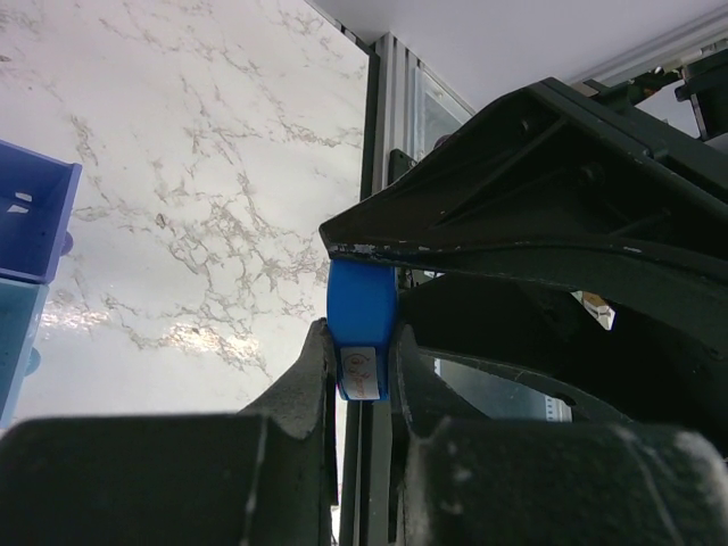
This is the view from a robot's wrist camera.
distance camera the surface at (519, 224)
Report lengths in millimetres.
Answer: Close to 121 millimetres.
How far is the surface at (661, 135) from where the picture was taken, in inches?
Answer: I'd estimate 4.6 inches.
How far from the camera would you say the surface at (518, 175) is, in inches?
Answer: It's 5.0 inches away.
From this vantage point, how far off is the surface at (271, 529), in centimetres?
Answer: That's 5.2 centimetres.
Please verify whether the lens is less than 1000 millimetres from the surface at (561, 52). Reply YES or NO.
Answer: YES
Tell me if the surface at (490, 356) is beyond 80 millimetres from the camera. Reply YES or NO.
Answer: YES
